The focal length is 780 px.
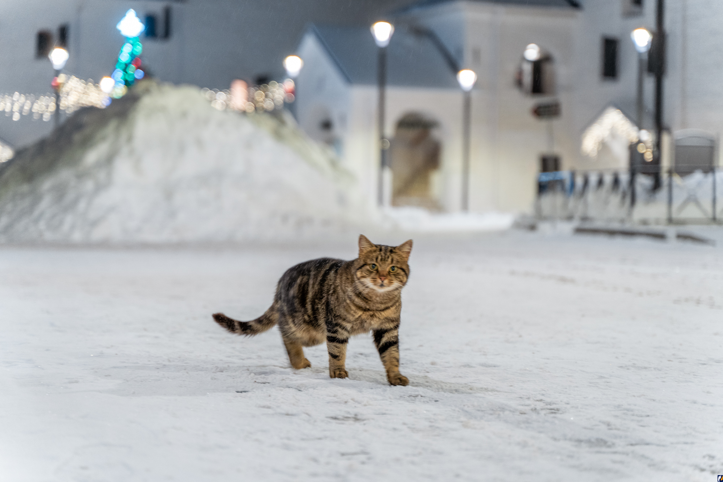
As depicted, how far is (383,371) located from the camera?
516 cm

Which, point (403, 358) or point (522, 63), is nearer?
point (403, 358)

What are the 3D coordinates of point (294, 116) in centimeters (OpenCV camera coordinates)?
(-325, -601, 3797)

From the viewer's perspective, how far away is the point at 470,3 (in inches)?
1342

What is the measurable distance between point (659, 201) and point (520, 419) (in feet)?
51.7

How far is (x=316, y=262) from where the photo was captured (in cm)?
505

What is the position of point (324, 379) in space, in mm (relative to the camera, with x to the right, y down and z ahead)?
(-226, 847, 4777)

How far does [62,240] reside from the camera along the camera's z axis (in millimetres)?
16156

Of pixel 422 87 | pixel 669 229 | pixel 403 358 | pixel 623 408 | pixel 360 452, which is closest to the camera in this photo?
pixel 360 452

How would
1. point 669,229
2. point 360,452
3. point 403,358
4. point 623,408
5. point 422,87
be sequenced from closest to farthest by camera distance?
point 360,452 → point 623,408 → point 403,358 → point 669,229 → point 422,87

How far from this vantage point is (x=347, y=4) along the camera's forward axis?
141 ft

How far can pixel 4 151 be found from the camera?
116ft

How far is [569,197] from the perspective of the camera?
2072 cm

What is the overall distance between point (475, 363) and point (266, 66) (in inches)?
1568

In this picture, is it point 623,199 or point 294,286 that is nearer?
point 294,286

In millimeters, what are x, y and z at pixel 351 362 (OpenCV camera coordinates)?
(-72, 851, 5504)

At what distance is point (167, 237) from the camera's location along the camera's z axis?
16844 mm

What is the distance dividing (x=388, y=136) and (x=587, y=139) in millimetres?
8860

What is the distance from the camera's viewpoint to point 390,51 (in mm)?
34312

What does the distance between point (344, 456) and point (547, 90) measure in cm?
3453

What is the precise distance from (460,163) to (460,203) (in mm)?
1739

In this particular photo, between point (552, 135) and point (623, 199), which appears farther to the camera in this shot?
point (552, 135)

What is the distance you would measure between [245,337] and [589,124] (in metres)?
30.3
